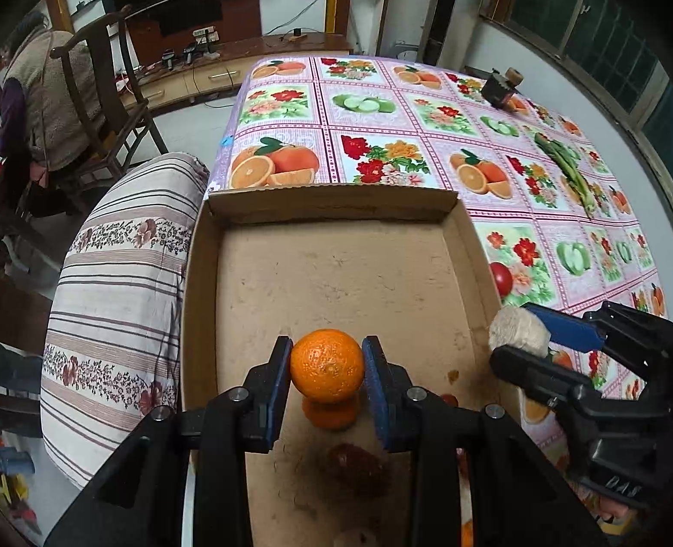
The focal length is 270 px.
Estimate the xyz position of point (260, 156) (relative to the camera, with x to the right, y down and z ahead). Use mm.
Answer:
(-75, -117, 240)

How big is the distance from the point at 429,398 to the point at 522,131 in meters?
0.520

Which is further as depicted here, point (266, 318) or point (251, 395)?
point (266, 318)

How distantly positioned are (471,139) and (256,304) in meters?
0.348

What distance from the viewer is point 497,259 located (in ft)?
0.745

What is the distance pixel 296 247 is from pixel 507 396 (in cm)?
20.0

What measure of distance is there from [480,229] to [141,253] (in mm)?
522

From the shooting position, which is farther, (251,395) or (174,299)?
(174,299)

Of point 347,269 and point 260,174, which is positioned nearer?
point 347,269

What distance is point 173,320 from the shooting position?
15.48 inches

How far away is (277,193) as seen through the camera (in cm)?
17.9

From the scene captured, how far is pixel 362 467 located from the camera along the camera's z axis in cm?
12.2

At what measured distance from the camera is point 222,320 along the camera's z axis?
17.1 cm

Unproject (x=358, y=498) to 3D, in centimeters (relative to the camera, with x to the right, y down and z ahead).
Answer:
(1.7, 15.2, 13.1)

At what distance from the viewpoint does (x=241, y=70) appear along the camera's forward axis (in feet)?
4.407

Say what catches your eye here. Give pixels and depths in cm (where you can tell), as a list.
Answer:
- green vegetable [563, 166]
- dark red date [359, 469]: 12.2 cm
- shallow cardboard box [339, 268]: 19.9 cm
- dark small box [500, 89]: 33.7 cm
- striped cushion [116, 294]: 34.2 cm

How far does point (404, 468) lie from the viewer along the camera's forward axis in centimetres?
14.3

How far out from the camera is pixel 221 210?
0.180 metres
